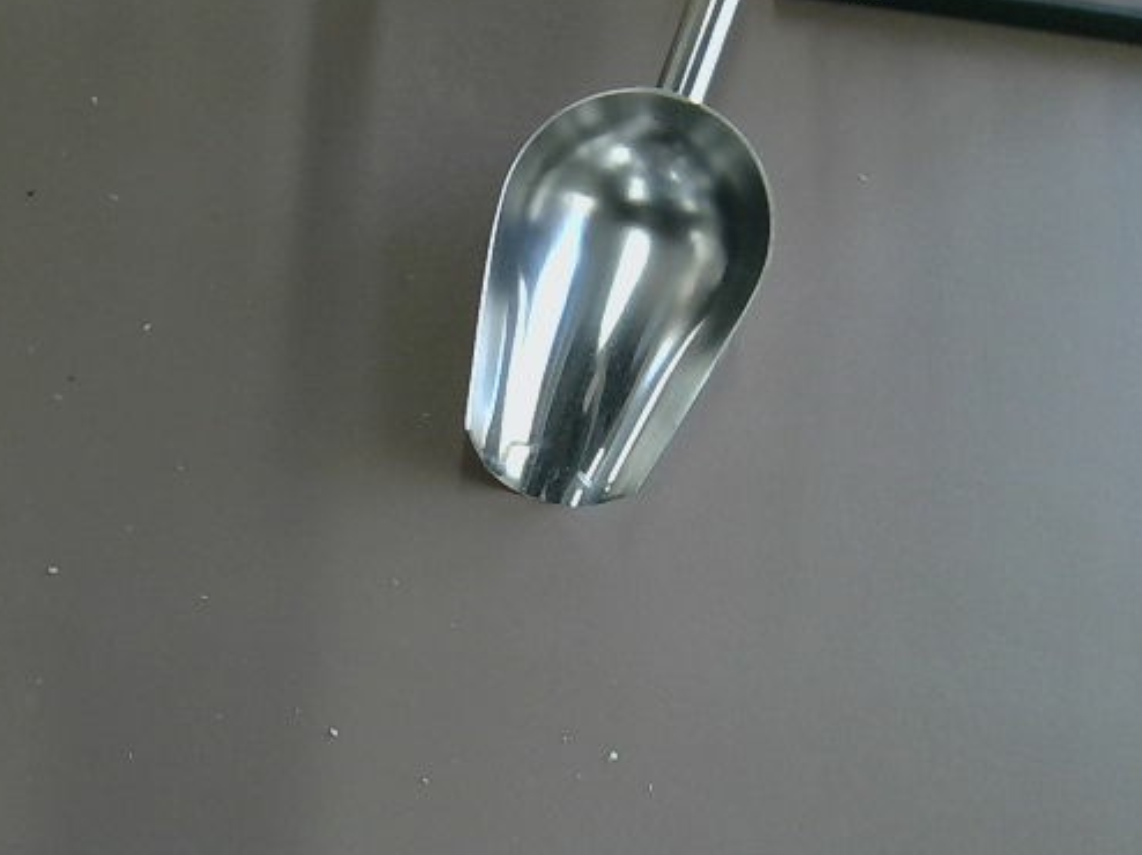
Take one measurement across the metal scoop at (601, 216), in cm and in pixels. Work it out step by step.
Real size ≈ 9.6 cm
Endpoints: (500, 196), (767, 249)
Size in pixels = √((767 - 500)² + (249 - 196)²) = 272 px
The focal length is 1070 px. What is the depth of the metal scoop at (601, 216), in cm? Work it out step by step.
Distance = focal length · real size / size in pixels = 1070 · 9.6 / 272 = 37.8 cm
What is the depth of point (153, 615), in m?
0.391
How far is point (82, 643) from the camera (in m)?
0.388
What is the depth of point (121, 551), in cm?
39.3
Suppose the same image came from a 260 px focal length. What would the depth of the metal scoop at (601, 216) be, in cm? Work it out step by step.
Distance = focal length · real size / size in pixels = 260 · 9.6 / 272 = 9.2 cm
